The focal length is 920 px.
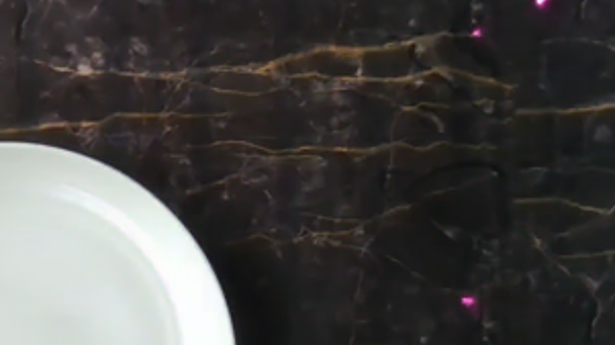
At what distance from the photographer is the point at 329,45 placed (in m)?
0.432

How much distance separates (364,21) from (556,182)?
117 millimetres

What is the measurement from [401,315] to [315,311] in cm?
4.0

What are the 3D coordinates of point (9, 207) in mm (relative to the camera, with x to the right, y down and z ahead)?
(-135, 16, 408)

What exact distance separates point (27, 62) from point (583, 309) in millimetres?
282

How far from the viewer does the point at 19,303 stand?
1.348 ft

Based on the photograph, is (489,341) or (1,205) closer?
(1,205)

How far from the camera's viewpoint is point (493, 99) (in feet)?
1.449

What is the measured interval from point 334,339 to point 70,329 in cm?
12.2

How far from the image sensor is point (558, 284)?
445mm

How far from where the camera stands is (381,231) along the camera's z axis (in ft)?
1.426

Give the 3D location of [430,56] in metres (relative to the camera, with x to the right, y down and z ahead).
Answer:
(0.056, -0.054, 0.438)

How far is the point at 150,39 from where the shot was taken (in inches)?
16.61

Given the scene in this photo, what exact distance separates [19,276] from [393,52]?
20.1 cm

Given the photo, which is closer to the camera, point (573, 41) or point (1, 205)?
point (1, 205)

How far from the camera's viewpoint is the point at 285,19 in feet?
1.410

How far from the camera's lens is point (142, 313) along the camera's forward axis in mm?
418

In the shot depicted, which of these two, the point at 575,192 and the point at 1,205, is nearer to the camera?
the point at 1,205

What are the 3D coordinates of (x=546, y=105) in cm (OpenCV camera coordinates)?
(11.0, -3.1, 44.5)

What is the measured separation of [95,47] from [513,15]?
7.68 inches

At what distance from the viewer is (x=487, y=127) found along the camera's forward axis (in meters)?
0.441
